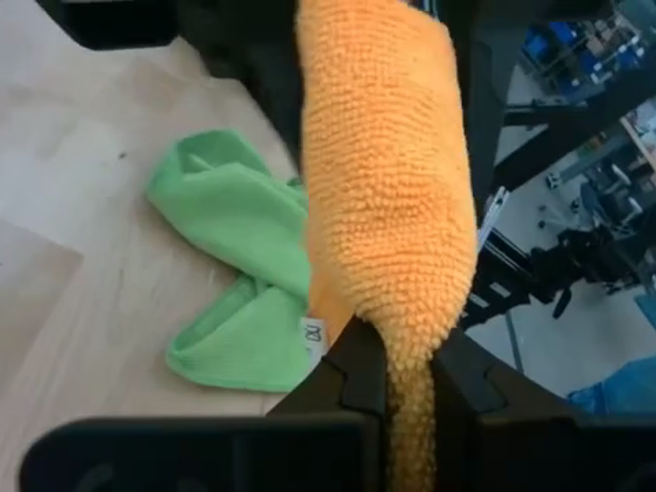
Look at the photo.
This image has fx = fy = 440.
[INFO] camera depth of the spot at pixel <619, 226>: 26.1 in.
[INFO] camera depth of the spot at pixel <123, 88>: 15.0 in.
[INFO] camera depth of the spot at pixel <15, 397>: 8.9 in.
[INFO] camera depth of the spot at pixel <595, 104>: 18.5 in.
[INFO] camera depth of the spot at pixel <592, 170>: 156.7 in.
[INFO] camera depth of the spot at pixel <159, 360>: 11.1 in.
